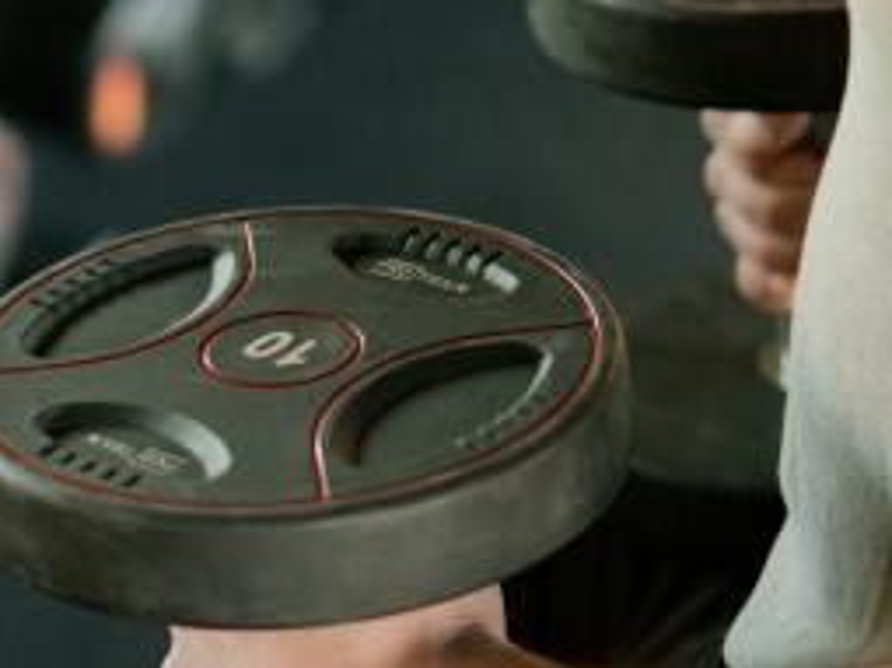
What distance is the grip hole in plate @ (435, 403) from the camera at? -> 1174 mm.
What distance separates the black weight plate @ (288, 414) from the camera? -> 1162 mm.
